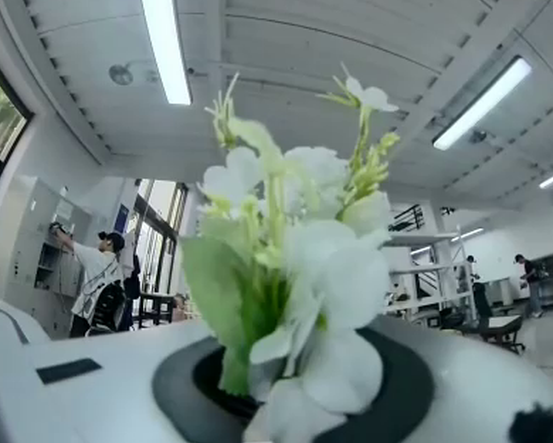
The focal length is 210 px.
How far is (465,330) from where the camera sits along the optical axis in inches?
71.22

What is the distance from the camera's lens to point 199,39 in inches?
51.98

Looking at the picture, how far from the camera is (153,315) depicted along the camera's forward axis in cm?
365.1

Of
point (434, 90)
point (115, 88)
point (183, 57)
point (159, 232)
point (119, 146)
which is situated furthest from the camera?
point (159, 232)

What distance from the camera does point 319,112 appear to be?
202.2cm

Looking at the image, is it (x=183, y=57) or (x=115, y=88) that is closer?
(x=183, y=57)

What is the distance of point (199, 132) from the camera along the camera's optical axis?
242.6cm

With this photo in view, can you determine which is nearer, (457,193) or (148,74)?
(148,74)

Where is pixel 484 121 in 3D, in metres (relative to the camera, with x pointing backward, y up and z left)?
(-1.735, 1.172, -2.525)

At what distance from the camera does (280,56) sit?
1.456 meters

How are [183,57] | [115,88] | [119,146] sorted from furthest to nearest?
[119,146] → [115,88] → [183,57]

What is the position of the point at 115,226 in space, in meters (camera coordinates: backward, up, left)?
(-3.289, -0.139, 2.756)

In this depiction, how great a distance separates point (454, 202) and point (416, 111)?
2710 mm

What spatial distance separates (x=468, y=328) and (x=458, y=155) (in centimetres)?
238.0

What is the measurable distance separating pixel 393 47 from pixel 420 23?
0.292 m

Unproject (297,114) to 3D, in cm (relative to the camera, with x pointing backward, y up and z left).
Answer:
(-206.7, 112.2, -20.1)

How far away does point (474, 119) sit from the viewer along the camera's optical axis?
4.397ft

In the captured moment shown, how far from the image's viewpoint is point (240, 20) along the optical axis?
1.182 m

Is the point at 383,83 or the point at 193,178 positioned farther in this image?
the point at 193,178

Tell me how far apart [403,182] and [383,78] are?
2.234m

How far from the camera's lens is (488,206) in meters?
3.419

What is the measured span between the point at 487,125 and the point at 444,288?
2506 mm

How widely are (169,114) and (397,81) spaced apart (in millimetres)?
2407
